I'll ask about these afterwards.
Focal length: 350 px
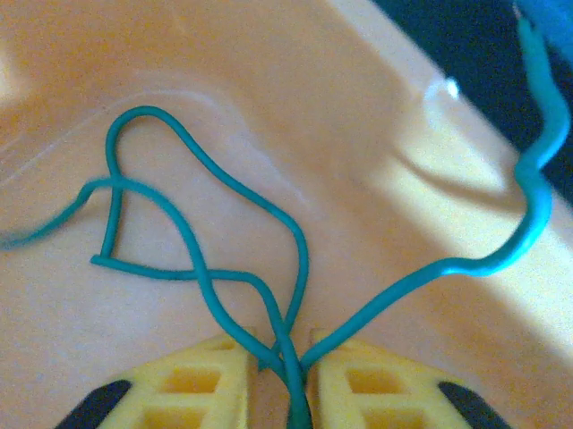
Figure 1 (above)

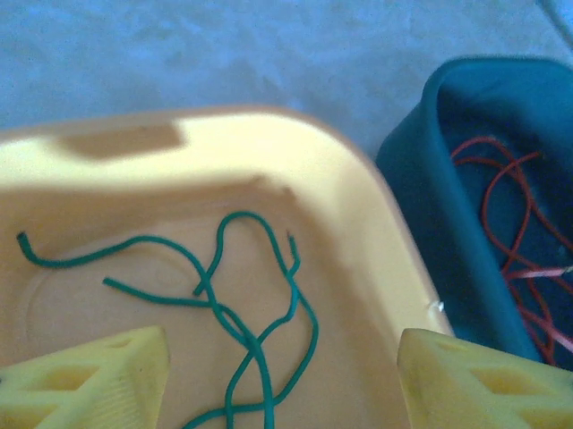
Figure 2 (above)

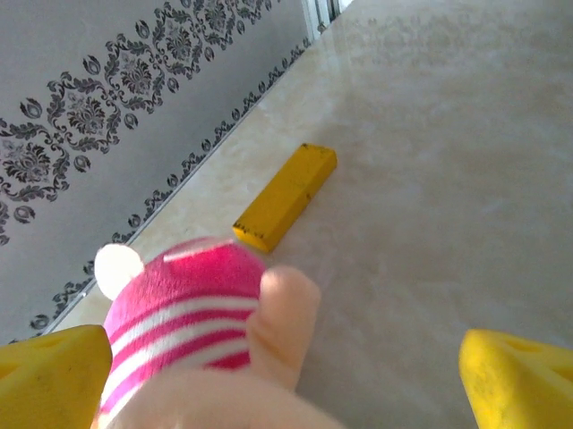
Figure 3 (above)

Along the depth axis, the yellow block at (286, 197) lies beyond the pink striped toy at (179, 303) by 10 centimeters.
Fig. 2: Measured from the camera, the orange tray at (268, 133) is 14 centimeters away.
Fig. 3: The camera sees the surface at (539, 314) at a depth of 17 centimeters.
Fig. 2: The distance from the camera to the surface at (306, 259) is 18 centimeters.
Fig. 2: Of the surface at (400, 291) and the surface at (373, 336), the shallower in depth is the surface at (400, 291).
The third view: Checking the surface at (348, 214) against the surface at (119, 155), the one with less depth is the surface at (348, 214).
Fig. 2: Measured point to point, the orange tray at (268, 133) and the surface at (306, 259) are 7 centimeters apart.
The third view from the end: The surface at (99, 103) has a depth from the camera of 11 centimeters.
